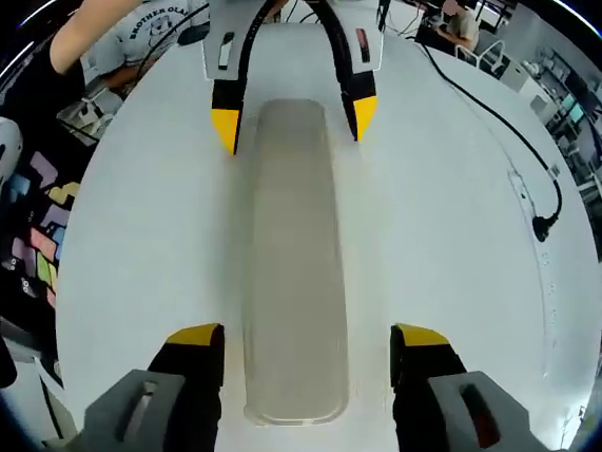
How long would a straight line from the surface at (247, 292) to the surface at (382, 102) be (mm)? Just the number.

253

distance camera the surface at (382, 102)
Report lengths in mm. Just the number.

229

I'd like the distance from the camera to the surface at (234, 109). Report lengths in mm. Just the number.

136

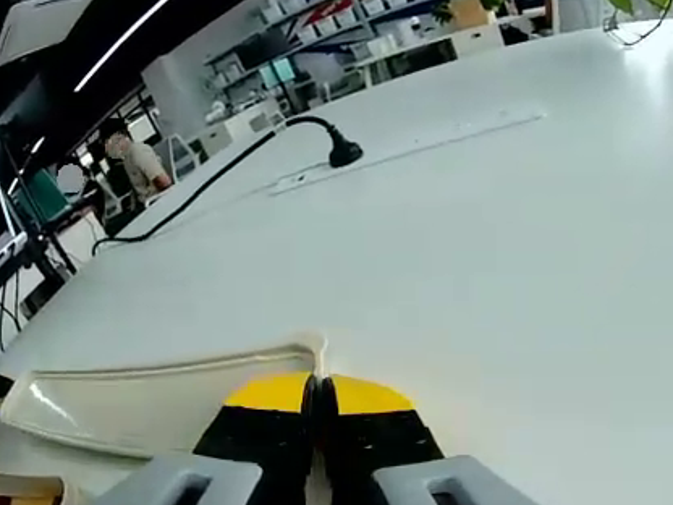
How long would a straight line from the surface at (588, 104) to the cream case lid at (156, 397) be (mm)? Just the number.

404

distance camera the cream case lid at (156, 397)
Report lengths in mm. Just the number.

153

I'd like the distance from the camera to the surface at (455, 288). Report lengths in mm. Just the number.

146

